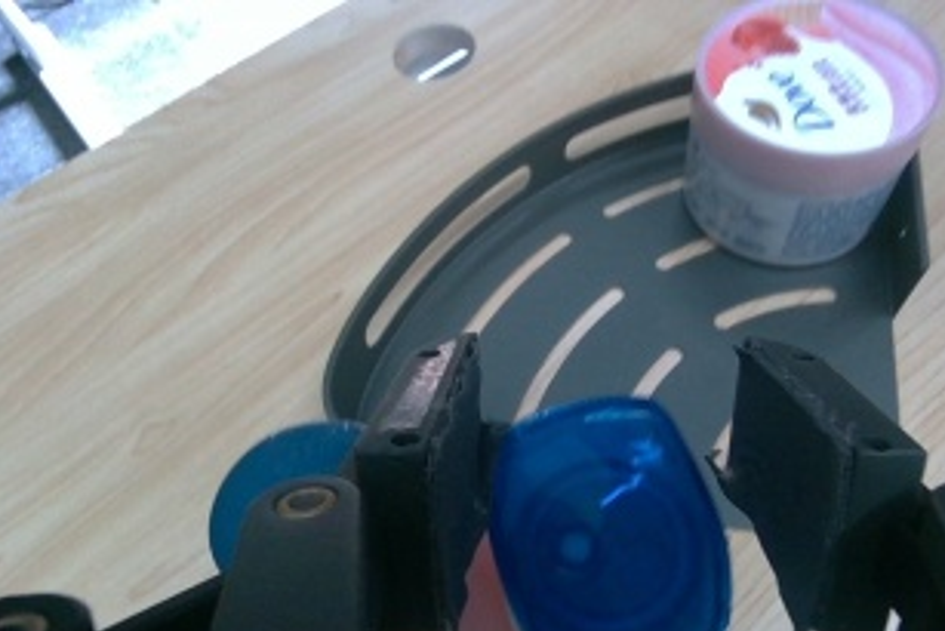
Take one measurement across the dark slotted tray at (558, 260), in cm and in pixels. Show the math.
Actual span ≈ 21.3 cm
Edge pixels: (409, 236), (912, 283)
Apparent span = √((912 - 409)² + (283 - 236)²) = 505 px
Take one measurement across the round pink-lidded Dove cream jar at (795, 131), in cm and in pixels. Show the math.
Actual span ≈ 8.7 cm
Edge pixels: (690, 123), (920, 142)
Apparent span = √((920 - 690)² + (142 - 123)²) = 231 px
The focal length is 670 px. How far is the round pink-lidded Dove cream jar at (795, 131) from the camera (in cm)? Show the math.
Distance = focal length × actual span / apparent span = 670 × 8.7 / 231 = 25.2 cm
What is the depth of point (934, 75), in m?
0.258
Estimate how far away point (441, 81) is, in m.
0.385
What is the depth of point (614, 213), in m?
0.329
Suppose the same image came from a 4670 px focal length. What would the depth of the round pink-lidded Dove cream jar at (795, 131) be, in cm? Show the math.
Distance = focal length × actual span / apparent span = 4670 × 8.7 / 231 = 175.9 cm
